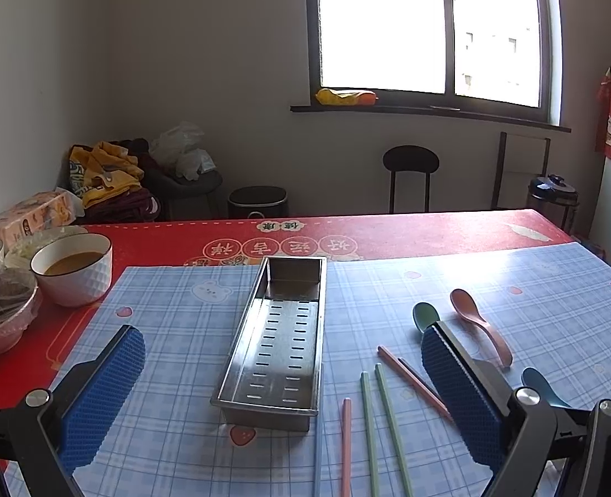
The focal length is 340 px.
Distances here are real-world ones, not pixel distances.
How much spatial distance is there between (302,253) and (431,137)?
1.098 m

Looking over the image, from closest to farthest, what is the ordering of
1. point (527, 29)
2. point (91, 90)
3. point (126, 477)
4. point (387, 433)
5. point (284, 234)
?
1. point (126, 477)
2. point (387, 433)
3. point (284, 234)
4. point (91, 90)
5. point (527, 29)

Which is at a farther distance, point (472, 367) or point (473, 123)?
point (473, 123)

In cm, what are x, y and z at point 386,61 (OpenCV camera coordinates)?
(38.7, -84.7, 138.0)

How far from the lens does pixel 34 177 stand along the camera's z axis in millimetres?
729

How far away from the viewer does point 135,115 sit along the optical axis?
1241mm

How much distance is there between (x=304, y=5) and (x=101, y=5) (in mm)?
844

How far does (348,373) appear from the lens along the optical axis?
36.3cm

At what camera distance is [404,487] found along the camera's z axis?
0.765ft

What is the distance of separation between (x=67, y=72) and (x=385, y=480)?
130.0 cm

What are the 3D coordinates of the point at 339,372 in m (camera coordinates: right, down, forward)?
(0.039, 0.138, 0.366)

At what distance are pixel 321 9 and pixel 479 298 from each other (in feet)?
4.530

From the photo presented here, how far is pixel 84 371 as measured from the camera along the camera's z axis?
7.5 centimetres

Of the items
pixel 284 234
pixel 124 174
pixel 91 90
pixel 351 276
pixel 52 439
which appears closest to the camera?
pixel 52 439

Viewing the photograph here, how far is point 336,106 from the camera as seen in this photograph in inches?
51.64

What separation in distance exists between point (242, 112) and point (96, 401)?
1374 mm

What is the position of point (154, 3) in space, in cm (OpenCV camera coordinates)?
(-60.8, -100.9, 104.2)

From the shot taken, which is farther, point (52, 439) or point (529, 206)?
point (529, 206)

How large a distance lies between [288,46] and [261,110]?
292 millimetres

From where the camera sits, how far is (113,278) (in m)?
0.525

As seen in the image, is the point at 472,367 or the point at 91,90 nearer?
the point at 472,367

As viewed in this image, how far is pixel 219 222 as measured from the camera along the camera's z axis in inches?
29.20

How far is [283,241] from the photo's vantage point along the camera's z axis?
2.163 feet
